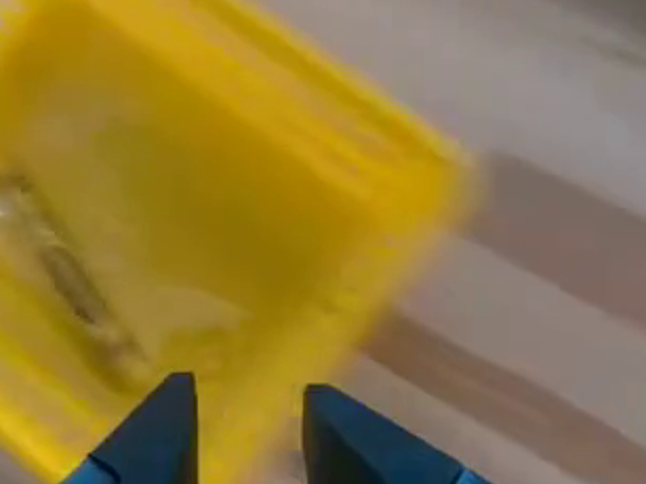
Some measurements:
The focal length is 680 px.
Q: Report the point-to-point distance between the yellow bin at [85, 207] and pixel [344, 104]. (Unit: meters) A rough figure will do. Reply in plain English.
A: The Euclidean distance from the yellow bin at [85, 207] to pixel [344, 104] measures 0.09 meters.
Q: In this photo, does the yellow bin at [85, 207] lie less than 0.5 meters from the point the shot was taken from?
A: yes
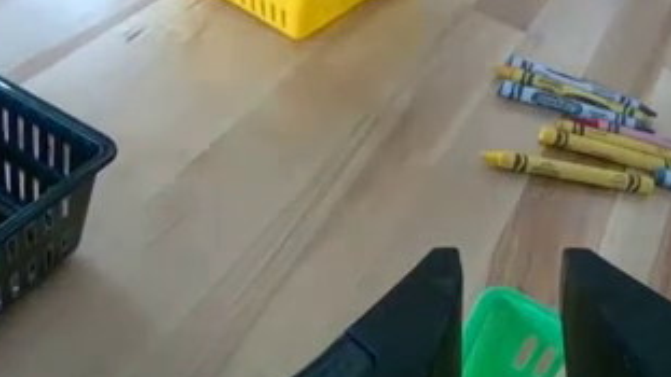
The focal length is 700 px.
Q: Report the point-to-point distance between pixel [37, 182] and pixel [266, 46]. (Unit: meters) A rough figure will do. Reply in plain English.
A: The Euclidean distance from pixel [37, 182] to pixel [266, 46] measures 0.15 meters.
Q: In this photo, does pixel [132, 324] lie less than 0.16 meters from the point the shot was taken from?
A: no
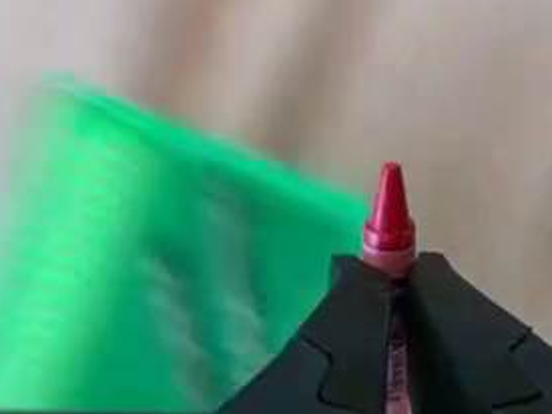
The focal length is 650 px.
Q: Report the point-to-point distance between pixel [500, 244] and pixel [412, 320]. (Unit: meters) A rough figure will do. Reply in plain English.
A: The Euclidean distance from pixel [500, 244] to pixel [412, 320] measures 0.16 meters.
Q: In this photo, does the red crayon at [388, 218] lie less than 0.22 meters from the point the shot was taken from?
A: yes
